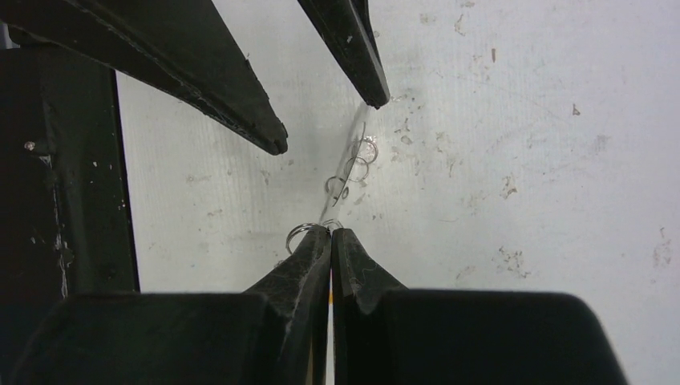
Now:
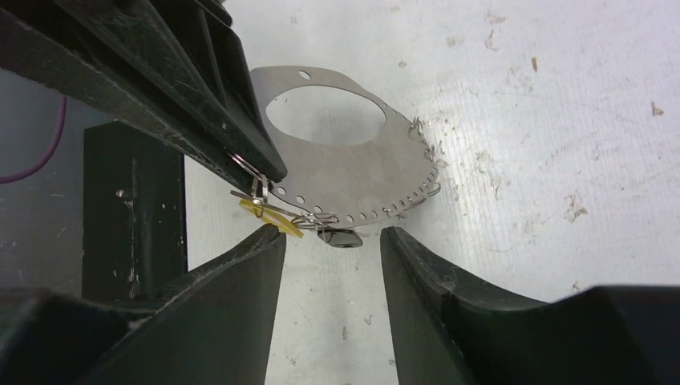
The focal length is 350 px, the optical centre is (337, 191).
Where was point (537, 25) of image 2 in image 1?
[500, 16]
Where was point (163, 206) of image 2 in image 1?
[94, 164]
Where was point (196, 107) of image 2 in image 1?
moved
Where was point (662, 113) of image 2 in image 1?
[579, 114]
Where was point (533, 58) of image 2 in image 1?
[493, 48]
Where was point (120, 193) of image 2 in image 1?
[31, 146]
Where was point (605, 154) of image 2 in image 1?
[536, 144]
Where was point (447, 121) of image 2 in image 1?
[413, 99]
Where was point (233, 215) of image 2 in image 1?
[187, 178]
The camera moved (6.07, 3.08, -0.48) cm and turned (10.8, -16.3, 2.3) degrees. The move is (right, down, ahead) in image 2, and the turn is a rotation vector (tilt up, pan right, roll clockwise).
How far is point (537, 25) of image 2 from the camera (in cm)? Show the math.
In image 1: (500, 16)
Lens distortion: small
Corrected for the turn = (500, 16) rotated by (-10.8, 16.3, -2.3) degrees = (615, 59)
Disparity in x = 615 − 537 = 78 px
Pixels from centre = 615 − 337 = 278 px
Depth = (focal length × move right − pixels from centre × move ahead) / disparity = (350 × 6.07 − 278 × (-0.48)) / 78 = (2124.5 − (-133.44)) / 78 = 2257.94 / 78 = 28.9 cm
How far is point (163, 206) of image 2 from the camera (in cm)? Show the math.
In image 1: (94, 164)
Lens distortion: small
Corrected for the turn = (94, 164) rotated by (-10.8, 16.3, -2.3) degrees = (220, 236)
Disparity in x = 220 − 163 = 57 px
Pixels from centre = 220 − 337 = -117 px
Depth = (focal length × move right − pixels from centre × move ahead) / disparity = (350 × 6.07 − (-117) × (-0.48)) / 57 = (2124.5 − 56.16) / 57 = 2068.34 / 57 = 36.3 cm
